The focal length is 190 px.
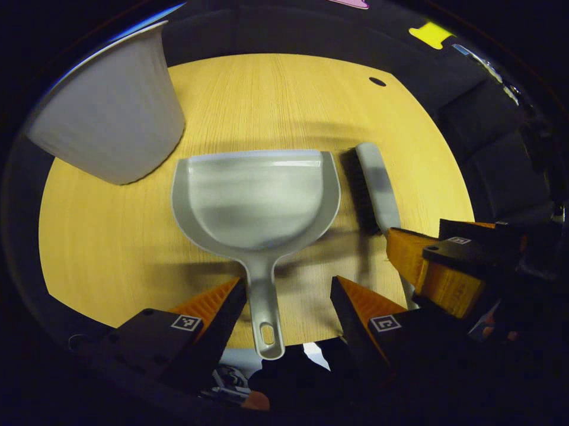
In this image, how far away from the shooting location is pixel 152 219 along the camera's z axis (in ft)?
0.61

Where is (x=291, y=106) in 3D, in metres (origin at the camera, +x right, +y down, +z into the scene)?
(0.008, -0.175, 0.236)

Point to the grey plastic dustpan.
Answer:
(256, 201)

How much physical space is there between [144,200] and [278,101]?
239 millimetres

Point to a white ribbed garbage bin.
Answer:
(108, 123)

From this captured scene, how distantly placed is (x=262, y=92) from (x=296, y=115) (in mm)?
81

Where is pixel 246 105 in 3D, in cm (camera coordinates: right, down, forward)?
(-5.7, -17.8, 23.3)

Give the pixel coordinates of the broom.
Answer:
[376,190]

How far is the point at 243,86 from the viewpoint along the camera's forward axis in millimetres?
244

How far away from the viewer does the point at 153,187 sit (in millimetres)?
196

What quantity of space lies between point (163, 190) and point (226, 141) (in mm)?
103

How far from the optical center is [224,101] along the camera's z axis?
9.20 inches

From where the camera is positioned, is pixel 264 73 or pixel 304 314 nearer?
pixel 304 314

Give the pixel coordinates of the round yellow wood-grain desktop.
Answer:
(103, 248)

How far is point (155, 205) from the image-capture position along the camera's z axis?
191 millimetres

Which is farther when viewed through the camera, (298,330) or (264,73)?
(264,73)

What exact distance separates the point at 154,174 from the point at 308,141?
0.664 ft

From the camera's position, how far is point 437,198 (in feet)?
0.71

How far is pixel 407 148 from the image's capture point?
232 millimetres

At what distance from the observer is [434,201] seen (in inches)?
8.50
